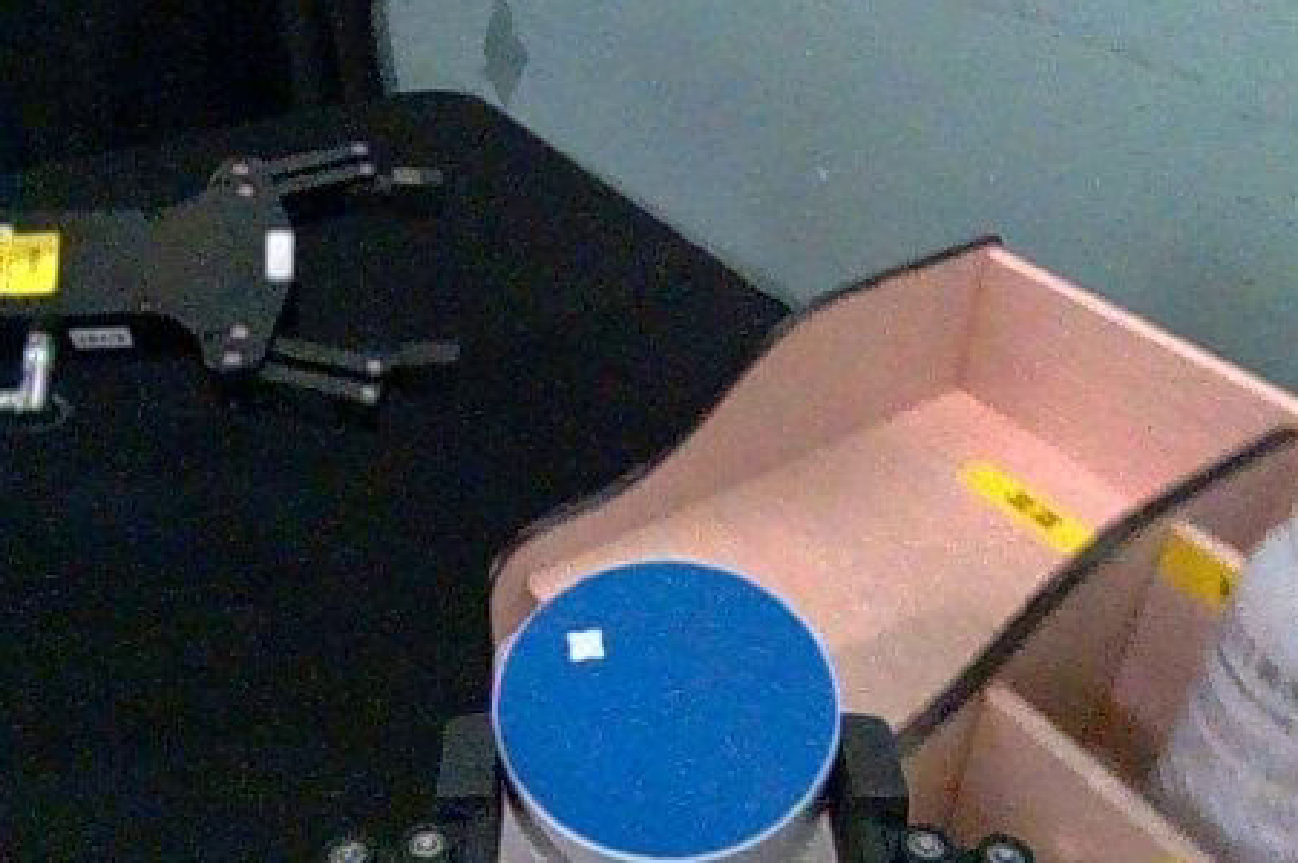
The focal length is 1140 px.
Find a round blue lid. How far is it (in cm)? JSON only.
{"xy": [715, 746], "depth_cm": 14.5}
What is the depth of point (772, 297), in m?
0.615
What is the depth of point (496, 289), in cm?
62.2
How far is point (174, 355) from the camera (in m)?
0.362
